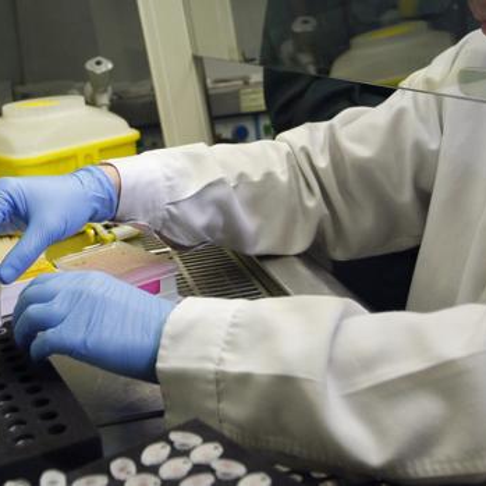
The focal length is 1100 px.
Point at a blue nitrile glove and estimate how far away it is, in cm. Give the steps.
Location: (92, 322)
Edges: (16, 305), (160, 336)
Size in the image = sqrt((160 - 16)**2 + (336 - 305)**2) = 147 px
Actual size ~ 10.6 cm
Distance from the camera = focal length * actual size / size in the image = 1100 * 10.6 / 147 = 79.3 cm
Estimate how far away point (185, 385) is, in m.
0.745
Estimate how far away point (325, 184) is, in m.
1.087
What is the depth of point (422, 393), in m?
0.704
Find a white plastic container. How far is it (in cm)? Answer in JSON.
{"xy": [45, 141], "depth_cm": 123.6}
